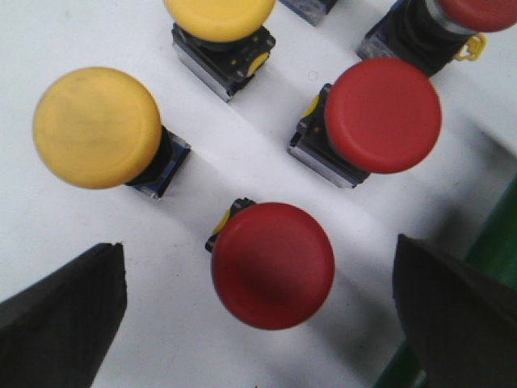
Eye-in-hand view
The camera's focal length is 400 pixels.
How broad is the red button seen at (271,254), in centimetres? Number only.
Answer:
3.8
